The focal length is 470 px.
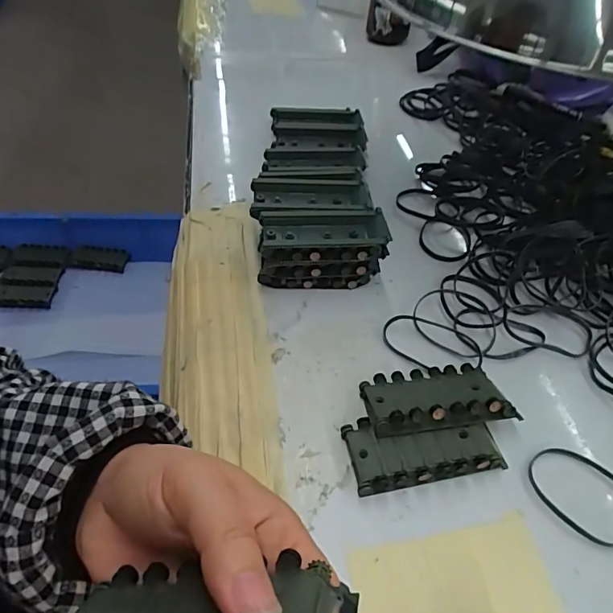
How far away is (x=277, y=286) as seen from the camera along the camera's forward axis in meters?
0.393

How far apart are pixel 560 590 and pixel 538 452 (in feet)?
0.257

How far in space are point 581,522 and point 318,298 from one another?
0.233 meters

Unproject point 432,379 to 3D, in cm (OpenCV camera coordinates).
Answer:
(8.6, 5.0, 32.5)

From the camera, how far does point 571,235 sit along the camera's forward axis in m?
0.399

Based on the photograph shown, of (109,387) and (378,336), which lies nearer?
(109,387)

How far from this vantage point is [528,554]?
0.263 metres

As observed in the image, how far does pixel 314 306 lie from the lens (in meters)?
0.387

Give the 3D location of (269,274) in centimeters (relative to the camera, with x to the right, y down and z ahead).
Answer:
(-2.9, -2.5, 37.6)

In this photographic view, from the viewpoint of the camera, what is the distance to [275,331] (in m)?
0.361

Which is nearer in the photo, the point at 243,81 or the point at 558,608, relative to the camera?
the point at 558,608

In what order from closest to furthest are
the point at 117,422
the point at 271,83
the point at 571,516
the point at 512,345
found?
the point at 117,422 → the point at 571,516 → the point at 512,345 → the point at 271,83

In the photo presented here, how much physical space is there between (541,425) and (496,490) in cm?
5.7

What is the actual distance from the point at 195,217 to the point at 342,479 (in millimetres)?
280

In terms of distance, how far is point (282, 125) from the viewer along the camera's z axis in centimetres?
54.6

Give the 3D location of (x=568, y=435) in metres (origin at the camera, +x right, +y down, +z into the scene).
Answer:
(0.172, 0.085, 0.311)

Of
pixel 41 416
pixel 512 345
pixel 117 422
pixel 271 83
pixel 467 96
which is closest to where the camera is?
pixel 117 422

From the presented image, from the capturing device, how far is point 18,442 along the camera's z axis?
0.771ft

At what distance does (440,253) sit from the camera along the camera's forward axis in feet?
1.459

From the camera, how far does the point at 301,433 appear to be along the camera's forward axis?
30.5 cm

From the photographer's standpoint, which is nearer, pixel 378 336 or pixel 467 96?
pixel 378 336

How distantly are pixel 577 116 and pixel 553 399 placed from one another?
0.454 meters

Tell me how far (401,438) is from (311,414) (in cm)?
6.0
